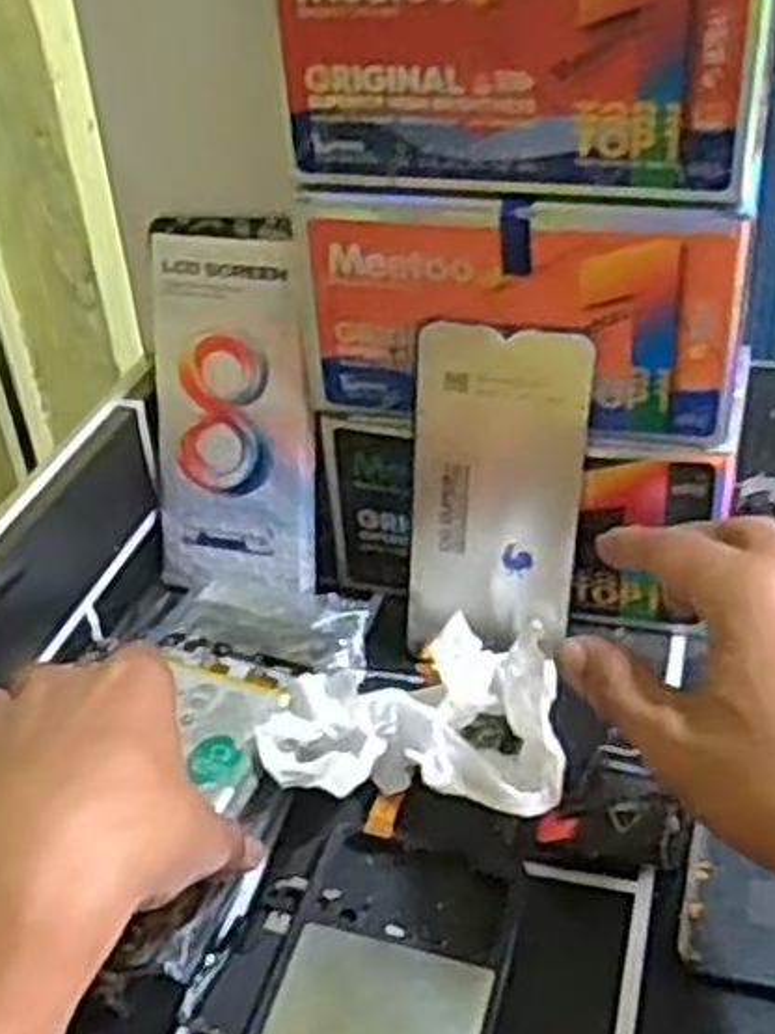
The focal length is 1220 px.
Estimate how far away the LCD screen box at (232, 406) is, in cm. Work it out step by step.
Edge pixels: (225, 217), (244, 581)
Actual size ≈ 16.7 cm
Size in pixels = √((244 - 225)² + (581 - 217)²) = 364 px
Depth = focal length × actual size / size in pixels = 1220 × 16.7 / 364 = 56.0 cm
